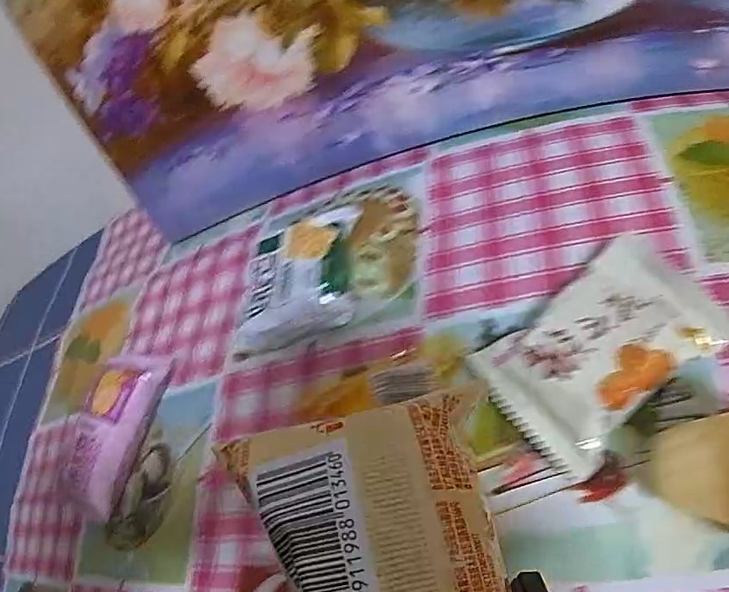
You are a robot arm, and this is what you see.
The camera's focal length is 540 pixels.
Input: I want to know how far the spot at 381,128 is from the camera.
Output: ~13.2 in
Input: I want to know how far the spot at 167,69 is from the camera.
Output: ~13.1 in
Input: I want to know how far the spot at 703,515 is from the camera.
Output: ~5.1 in
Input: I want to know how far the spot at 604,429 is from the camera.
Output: ~6.5 in
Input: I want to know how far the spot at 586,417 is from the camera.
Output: ~6.5 in
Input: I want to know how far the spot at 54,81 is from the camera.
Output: ~13.8 in
